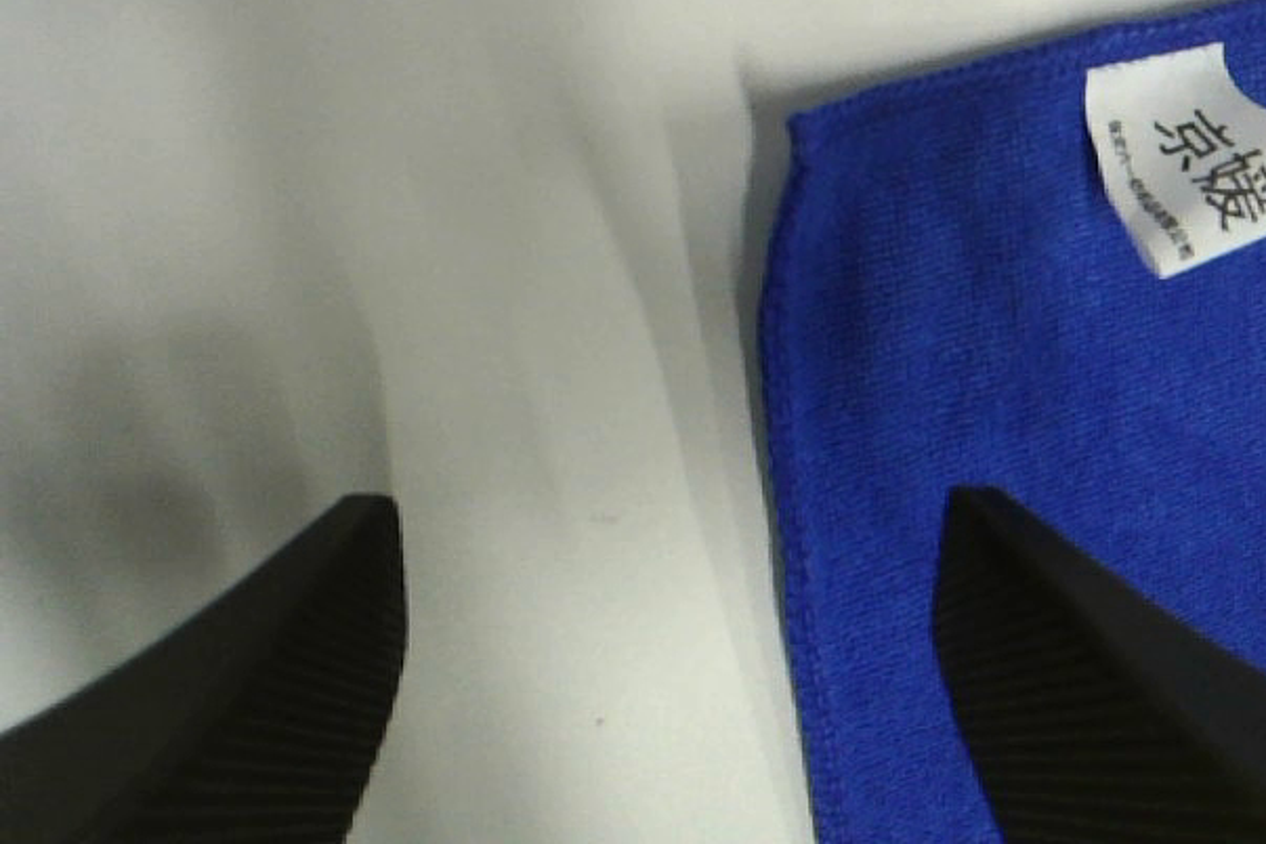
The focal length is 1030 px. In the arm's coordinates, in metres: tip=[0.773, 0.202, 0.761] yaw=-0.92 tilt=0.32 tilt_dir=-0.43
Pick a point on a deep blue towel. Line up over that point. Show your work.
Deep blue towel: pixel (968, 328)
Going straight down, the gripper lands at: (602, 465)
Offset right in the picture ~ 0.058 m
Offset up in the picture ~ 0.018 m
Picture right, in the arm's axes = (cos(yaw), sin(yaw)) = (cos(-0.92), sin(-0.92)) = (0.606, -0.796)
Picture up, in the arm's axes = (-sin(yaw), cos(yaw)) = (0.796, 0.606)
Move = offset right * picture right + offset up * picture up = 0.058 * (0.606, -0.796) + 0.018 * (0.796, 0.606) = (0.049, -0.035) m
New position = tip + move = (0.773, 0.202) + (0.049, -0.035) = (0.822, 0.167) m
Length of the move = sqrt(0.049**2 + (-0.035)**2) = 0.060 m
Lined up before moving (within 0.02 m)? 0.060 >= 0.02, so no
